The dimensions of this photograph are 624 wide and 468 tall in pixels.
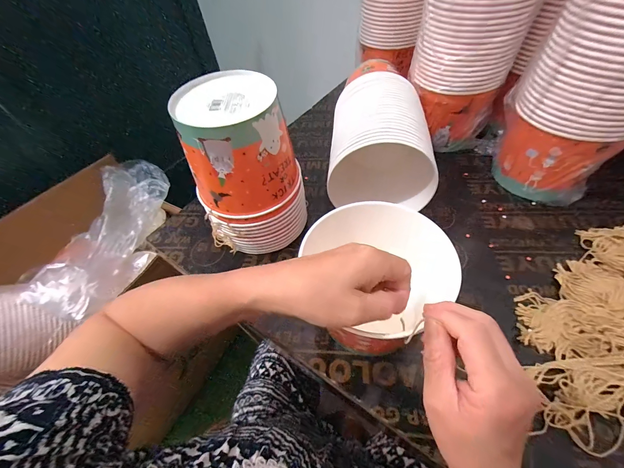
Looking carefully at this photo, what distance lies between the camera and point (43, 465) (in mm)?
161

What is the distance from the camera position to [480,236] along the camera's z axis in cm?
45.8

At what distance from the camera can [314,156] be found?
653mm

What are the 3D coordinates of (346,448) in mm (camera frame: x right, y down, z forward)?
(59, 370, 471)

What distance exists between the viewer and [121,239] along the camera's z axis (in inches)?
28.98

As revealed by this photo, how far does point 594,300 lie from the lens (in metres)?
0.351

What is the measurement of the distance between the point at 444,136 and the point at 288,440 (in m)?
0.590

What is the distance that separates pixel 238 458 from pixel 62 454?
114 millimetres

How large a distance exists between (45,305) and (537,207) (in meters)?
0.974

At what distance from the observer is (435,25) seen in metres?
0.437

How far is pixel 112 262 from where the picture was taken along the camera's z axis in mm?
689

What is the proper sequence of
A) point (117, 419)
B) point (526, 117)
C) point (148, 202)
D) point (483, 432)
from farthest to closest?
1. point (148, 202)
2. point (526, 117)
3. point (117, 419)
4. point (483, 432)

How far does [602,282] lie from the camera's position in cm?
36.1

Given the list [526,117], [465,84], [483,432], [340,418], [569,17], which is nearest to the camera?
[483,432]

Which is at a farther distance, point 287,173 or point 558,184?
point 558,184

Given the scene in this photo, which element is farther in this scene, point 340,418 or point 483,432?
point 340,418

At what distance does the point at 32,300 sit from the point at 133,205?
33.9cm

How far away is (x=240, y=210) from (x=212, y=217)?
58 millimetres

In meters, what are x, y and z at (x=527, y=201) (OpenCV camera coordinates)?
(0.390, -0.059, 0.498)

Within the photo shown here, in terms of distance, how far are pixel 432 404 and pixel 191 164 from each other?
36.4 centimetres

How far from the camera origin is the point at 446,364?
0.200 m

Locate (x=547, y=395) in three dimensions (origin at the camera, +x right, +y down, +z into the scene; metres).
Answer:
(0.272, 0.187, 0.316)

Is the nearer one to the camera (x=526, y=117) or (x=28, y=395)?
(x=28, y=395)
